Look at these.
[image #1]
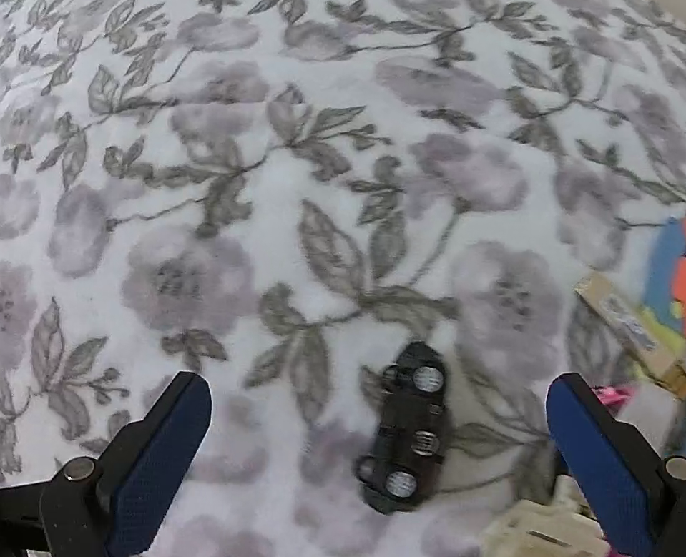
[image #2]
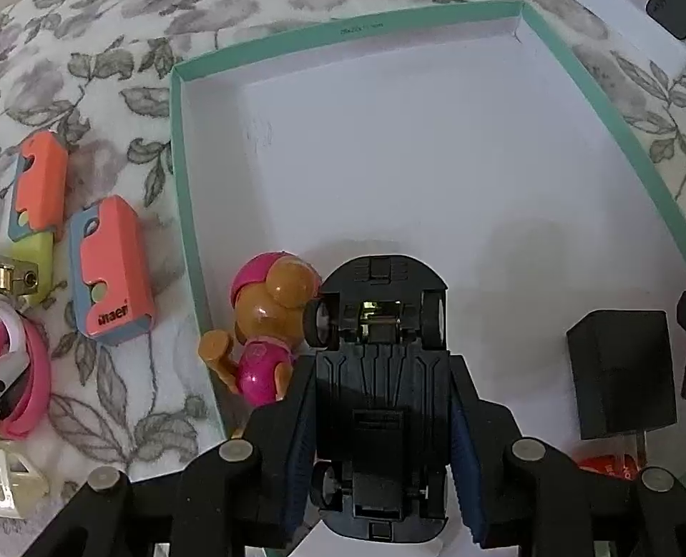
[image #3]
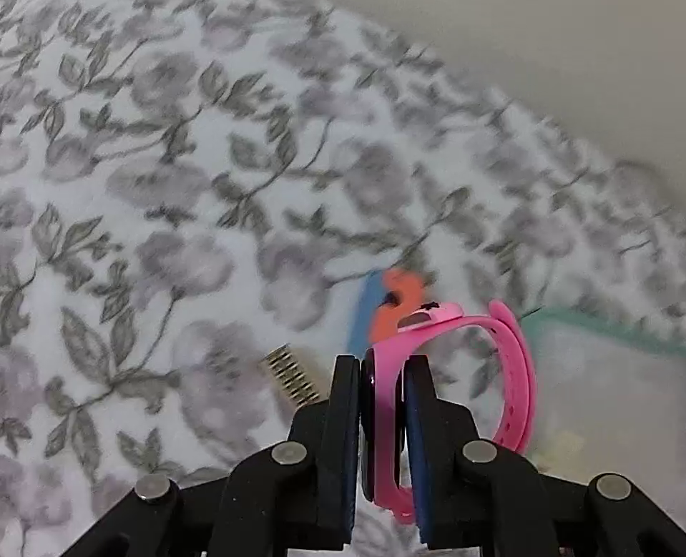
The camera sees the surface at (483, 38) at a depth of 16.0 inches.
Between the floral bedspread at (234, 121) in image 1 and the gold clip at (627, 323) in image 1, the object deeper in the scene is the floral bedspread.
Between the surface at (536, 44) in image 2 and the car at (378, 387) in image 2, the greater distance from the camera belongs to the surface at (536, 44) in image 2.
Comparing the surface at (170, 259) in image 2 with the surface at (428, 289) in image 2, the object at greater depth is the surface at (170, 259) in image 2.
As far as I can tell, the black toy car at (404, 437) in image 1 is 6.5 inches from the camera.
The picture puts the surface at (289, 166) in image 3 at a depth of 13.0 inches.
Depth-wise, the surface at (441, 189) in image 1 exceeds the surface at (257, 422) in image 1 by 1.4 inches.
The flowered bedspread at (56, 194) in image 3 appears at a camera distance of 11.0 inches.
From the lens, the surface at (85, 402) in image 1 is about 7.8 inches away.
